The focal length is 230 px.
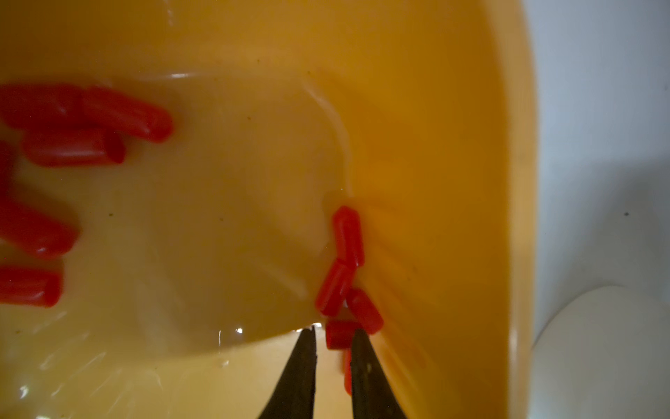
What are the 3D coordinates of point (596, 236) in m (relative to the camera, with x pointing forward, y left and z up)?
(0.131, -0.148, -0.015)

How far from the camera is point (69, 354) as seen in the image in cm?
8.9

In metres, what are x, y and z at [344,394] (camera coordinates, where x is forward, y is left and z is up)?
(0.117, -0.005, -0.087)

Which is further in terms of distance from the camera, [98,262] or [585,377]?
[585,377]

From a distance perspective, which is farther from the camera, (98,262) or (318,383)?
(318,383)

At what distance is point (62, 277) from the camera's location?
0.084 metres

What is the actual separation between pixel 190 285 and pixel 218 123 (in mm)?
61

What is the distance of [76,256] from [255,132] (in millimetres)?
76

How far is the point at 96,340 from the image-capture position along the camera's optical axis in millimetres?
90

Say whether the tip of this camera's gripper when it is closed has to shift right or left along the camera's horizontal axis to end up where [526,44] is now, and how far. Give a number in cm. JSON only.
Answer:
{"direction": "right", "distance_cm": 8.6}

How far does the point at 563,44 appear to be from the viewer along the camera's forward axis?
108 millimetres

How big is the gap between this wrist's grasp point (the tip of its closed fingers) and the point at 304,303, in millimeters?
19

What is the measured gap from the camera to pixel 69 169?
7.8cm

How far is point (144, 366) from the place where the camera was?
0.096 m

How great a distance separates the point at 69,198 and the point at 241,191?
0.182 feet

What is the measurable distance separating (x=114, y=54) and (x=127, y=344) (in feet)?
0.325

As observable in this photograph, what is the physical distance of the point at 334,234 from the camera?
0.330ft

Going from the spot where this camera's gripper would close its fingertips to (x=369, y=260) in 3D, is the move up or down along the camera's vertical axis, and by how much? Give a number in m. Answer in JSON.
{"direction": "up", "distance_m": 0.030}

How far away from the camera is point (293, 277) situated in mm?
101

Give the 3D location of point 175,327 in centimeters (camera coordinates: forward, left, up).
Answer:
(9.6, 6.5, -4.6)

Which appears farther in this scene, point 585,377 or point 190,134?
point 585,377

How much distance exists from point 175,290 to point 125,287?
17mm

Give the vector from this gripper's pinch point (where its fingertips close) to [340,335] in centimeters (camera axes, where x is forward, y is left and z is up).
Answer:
(0.7, -0.2, -0.2)

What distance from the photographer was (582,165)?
121 mm

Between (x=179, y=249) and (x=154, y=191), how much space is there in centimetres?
2.2
